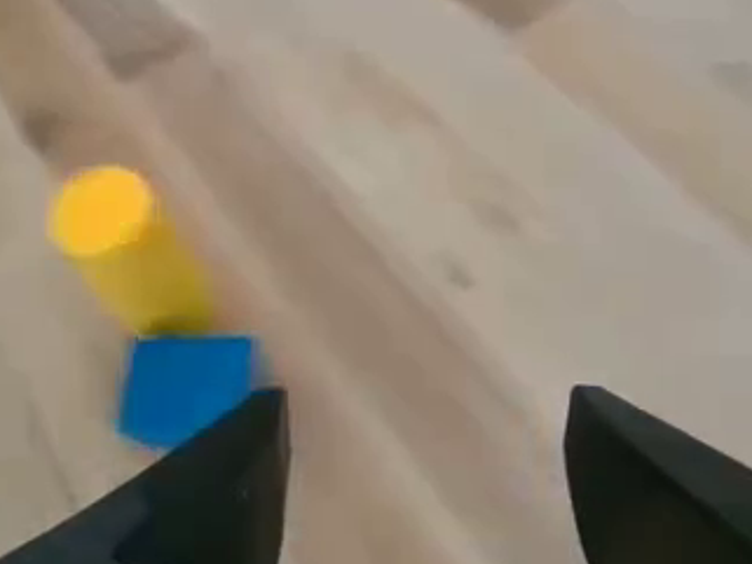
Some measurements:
In this shot, the vertical image direction of the yellow block at (113, 232) with respect to the blue block at (190, 373) is up.
Relative to the blue block at (190, 373), the gripper is on the right.
To be horizontally centred in the photo, the yellow block at (113, 232) would need to move right.
